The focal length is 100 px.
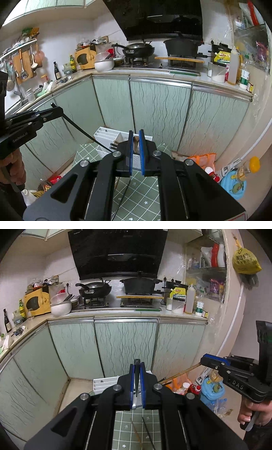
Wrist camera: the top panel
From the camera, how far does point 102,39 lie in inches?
42.54

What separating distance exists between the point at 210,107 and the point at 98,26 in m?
1.821

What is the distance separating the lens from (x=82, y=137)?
40.16 inches

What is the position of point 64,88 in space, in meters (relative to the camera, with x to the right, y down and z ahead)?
(-0.610, -0.176, 0.734)

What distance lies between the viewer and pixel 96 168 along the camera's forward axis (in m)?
0.068

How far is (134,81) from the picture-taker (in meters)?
0.757

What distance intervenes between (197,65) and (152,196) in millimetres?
1127

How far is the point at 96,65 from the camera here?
2.801 feet

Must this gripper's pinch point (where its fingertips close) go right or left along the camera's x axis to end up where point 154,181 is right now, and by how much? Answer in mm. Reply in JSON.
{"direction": "right", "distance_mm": 89}

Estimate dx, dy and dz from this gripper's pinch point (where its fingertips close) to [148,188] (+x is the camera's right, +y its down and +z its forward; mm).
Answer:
(60, 314, 231)

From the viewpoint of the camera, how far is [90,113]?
3.519ft

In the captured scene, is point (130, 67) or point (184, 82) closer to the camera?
point (184, 82)

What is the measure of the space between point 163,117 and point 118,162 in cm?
74.9

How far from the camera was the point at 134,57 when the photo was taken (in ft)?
2.926

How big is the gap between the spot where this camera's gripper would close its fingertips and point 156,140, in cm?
88.5

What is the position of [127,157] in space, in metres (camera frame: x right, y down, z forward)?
(-0.006, 0.040, 0.078)

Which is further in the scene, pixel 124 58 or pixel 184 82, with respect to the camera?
pixel 124 58

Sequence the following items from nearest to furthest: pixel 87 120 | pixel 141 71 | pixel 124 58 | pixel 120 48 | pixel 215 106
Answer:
pixel 215 106 < pixel 141 71 < pixel 87 120 < pixel 124 58 < pixel 120 48

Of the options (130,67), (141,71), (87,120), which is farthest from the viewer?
(87,120)

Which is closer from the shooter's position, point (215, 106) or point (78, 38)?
point (215, 106)

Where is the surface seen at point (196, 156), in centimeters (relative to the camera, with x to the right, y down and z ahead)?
(44.3, 33.9, 59.6)

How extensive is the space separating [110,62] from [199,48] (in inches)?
36.23

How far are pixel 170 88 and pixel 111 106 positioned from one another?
633 mm

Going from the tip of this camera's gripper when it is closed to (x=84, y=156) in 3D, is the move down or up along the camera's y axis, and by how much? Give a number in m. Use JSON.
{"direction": "down", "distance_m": 0.242}

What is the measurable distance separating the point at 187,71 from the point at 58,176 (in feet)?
5.134

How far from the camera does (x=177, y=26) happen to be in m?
0.715

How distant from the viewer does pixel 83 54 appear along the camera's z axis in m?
1.097
